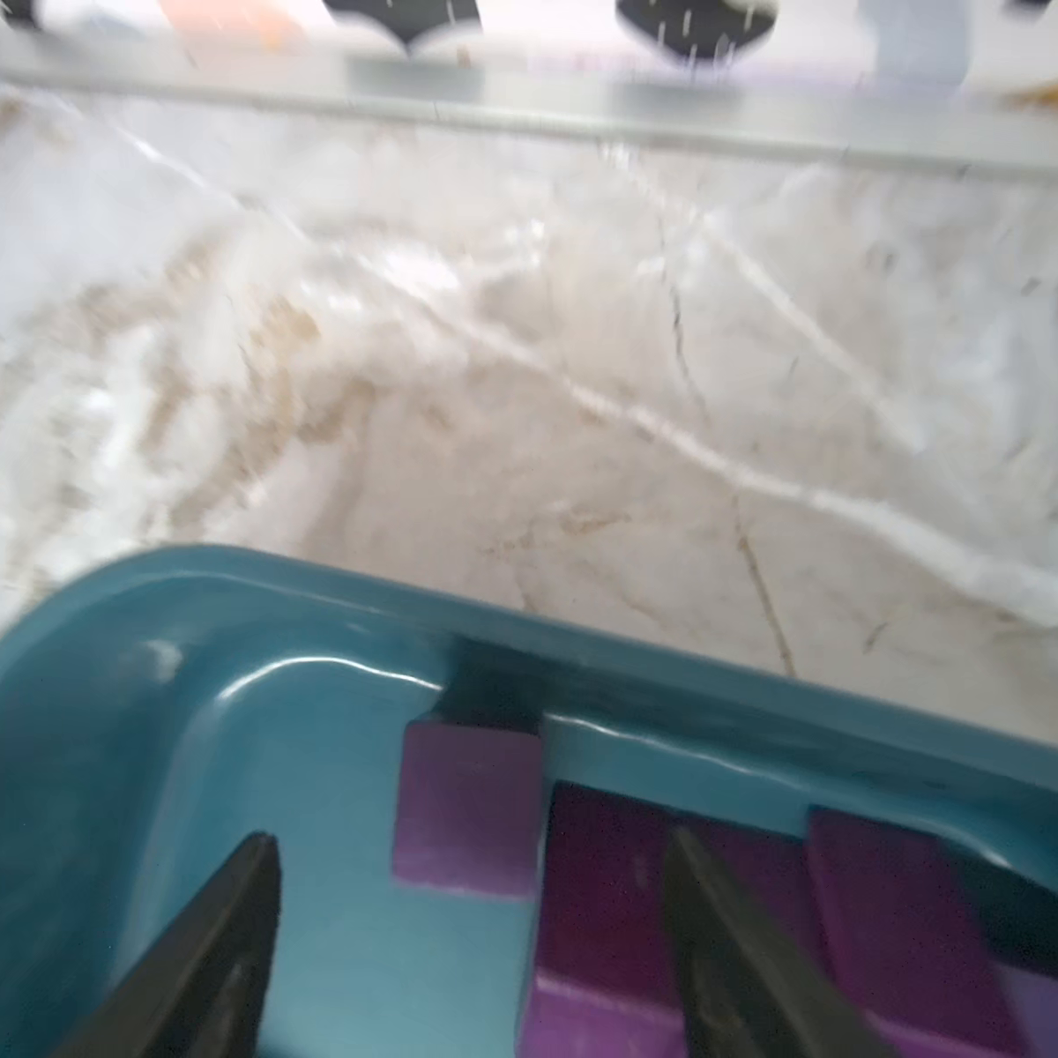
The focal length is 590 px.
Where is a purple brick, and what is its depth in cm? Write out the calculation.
Location: (470, 787)
Endpoints: (398, 803), (541, 817)
Apparent size = sqrt((541 - 398)**2 + (817 - 803)**2) = 144 px
Physical size ~ 3.0 cm
Depth = focal length * physical size / apparent size = 590 * 3.0 / 144 = 12.3 cm
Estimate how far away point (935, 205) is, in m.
0.169
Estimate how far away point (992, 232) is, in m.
0.166
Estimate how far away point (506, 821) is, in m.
0.121
